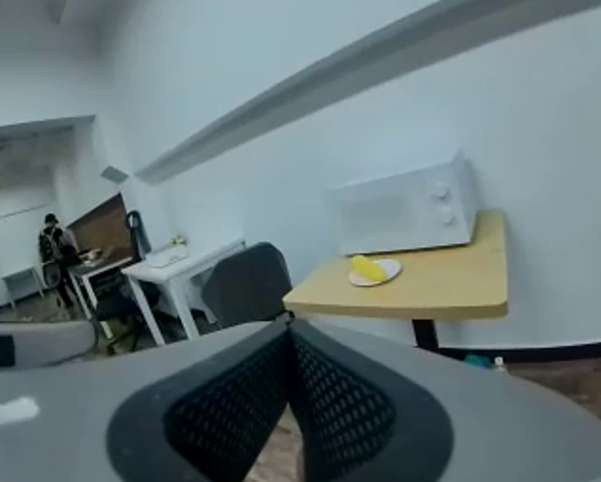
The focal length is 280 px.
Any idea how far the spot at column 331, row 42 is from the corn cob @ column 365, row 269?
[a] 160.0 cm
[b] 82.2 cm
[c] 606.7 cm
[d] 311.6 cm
b
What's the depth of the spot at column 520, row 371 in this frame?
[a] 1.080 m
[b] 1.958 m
a
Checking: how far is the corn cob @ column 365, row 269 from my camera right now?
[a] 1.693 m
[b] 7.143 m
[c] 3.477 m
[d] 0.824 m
d
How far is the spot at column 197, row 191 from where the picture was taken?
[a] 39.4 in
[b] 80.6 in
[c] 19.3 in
b
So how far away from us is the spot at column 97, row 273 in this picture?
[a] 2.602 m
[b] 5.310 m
a
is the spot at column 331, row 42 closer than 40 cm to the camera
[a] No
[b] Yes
a
